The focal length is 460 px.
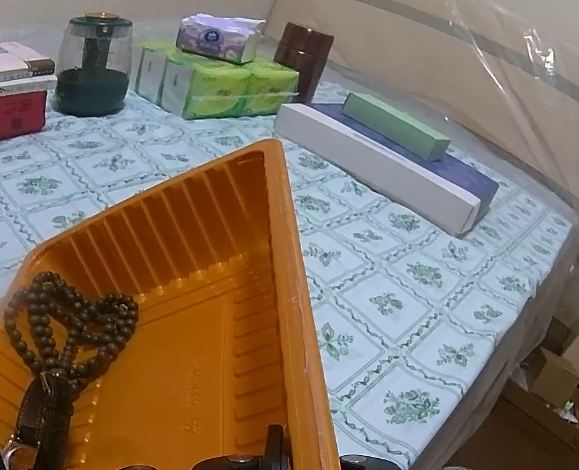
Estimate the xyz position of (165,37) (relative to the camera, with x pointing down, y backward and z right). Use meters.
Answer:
(-0.712, -1.498, -0.424)

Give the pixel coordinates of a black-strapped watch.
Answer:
(37, 444)

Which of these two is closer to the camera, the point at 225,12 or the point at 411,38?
the point at 411,38

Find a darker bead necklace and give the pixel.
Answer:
(71,319)

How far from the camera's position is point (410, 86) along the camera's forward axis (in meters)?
1.590

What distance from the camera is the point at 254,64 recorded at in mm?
833

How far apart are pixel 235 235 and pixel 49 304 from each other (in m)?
0.132

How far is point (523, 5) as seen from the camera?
1325 mm

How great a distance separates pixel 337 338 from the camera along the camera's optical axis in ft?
1.246

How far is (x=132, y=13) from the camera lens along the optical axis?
1431 mm

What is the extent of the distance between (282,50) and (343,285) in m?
0.667

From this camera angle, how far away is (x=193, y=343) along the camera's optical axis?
25.5 centimetres

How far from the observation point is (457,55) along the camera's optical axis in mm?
1471

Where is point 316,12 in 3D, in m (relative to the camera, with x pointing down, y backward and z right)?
(-0.933, -1.780, 0.107)

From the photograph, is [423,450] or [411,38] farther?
[411,38]

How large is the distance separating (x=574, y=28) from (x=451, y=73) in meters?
0.479

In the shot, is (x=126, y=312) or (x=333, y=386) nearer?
(x=126, y=312)

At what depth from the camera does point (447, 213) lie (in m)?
0.637

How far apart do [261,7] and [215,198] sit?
184.3 centimetres
